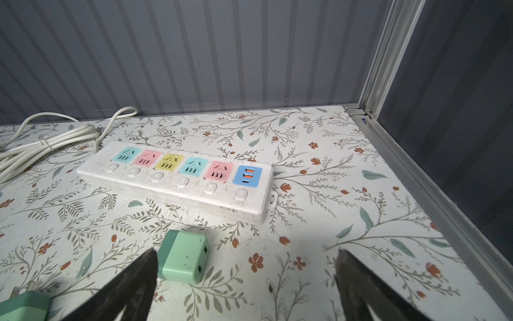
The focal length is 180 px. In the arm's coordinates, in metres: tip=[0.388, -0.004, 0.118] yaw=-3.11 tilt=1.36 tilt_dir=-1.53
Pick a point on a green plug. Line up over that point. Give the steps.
Green plug: at (184, 259)
Where the gripper would land: (251, 316)
Offset right in the image ≈ -0.064 m
Offset up in the image ≈ 0.038 m
Image right, in the arm's axes = (cos(yaw), sin(yaw)) = (cos(-3.11), sin(-3.11)) = (-1.000, -0.032)
Image up, in the arm's axes = (-sin(yaw), cos(yaw)) = (0.032, -1.000)
Move = offset right × image right + offset up × image up = -0.064 × (-1.000, -0.032) + 0.038 × (0.032, -1.000) = (0.065, -0.036) m
New position = tip + move = (0.388, -0.004) + (0.065, -0.036) = (0.453, -0.040) m
Distance to move = √(0.065² + (-0.036)²) = 0.074 m
Lined up to begin with (within 0.02 m)? 0.074 ≥ 0.02, so no
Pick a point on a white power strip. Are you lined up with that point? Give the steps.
White power strip: at (178, 177)
Where the gripper would land: (251, 316)
Offset right in the image ≈ -0.099 m
Offset up in the image ≈ 0.141 m
Image right, in the arm's axes = (cos(yaw), sin(yaw)) = (cos(-3.11), sin(-3.11)) = (-1.000, -0.032)
Image up, in the arm's axes = (-sin(yaw), cos(yaw)) = (0.032, -1.000)
Move = offset right × image right + offset up × image up = -0.099 × (-1.000, -0.032) + 0.141 × (0.032, -1.000) = (0.104, -0.138) m
New position = tip + move = (0.388, -0.004) + (0.104, -0.138) = (0.492, -0.142) m
Distance to move = √(0.104² + (-0.138)²) = 0.173 m
Lined up (within 0.02 m)? 0.173 ≥ 0.02, so no
